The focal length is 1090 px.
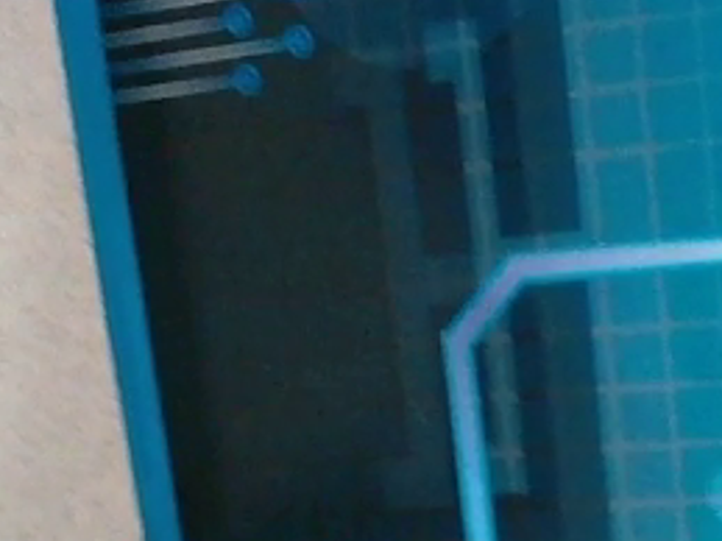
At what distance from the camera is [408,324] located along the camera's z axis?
701 millimetres

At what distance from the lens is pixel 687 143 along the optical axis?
0.634m

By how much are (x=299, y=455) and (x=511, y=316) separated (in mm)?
176

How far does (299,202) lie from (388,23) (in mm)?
127

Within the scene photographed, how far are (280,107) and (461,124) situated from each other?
120 millimetres

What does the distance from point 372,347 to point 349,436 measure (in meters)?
0.063

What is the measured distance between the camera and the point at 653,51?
63.4 cm

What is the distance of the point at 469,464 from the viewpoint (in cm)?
69.8

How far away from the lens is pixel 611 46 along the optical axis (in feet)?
2.106

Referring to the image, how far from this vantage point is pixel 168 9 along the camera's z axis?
73.1 centimetres

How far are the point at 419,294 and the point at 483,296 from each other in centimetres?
4.2

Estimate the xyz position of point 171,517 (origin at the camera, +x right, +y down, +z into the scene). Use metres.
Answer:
(-0.129, 0.172, 0.762)

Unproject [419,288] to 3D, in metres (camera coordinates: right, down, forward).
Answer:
(0.039, 0.012, 0.697)

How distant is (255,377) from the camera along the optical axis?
740 mm

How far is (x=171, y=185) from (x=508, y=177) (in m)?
0.228

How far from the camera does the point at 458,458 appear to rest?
70.1 centimetres

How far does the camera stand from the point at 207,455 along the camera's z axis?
2.486 ft

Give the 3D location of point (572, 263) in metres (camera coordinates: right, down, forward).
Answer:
(0.132, -0.004, 0.663)
